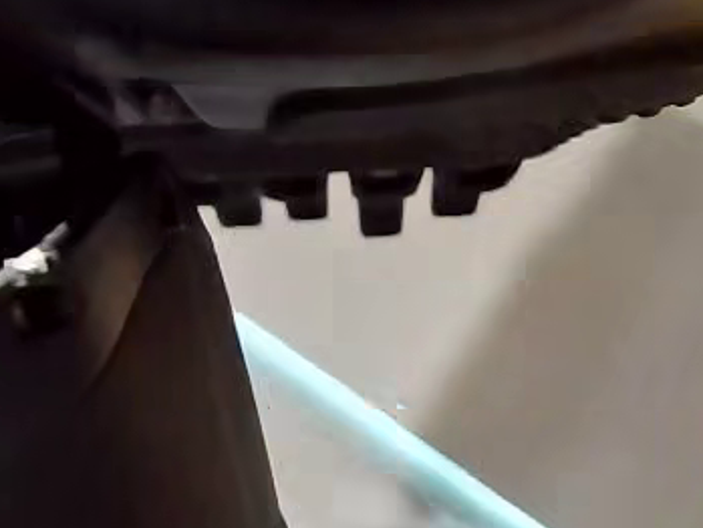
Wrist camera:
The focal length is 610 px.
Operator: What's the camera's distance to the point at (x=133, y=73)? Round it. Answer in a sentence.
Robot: The camera is 2 in from the point at (x=133, y=73).
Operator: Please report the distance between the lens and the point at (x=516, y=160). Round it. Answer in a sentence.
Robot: The camera is 3 in from the point at (x=516, y=160).
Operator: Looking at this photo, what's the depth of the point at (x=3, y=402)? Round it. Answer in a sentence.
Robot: The depth is 2 in.
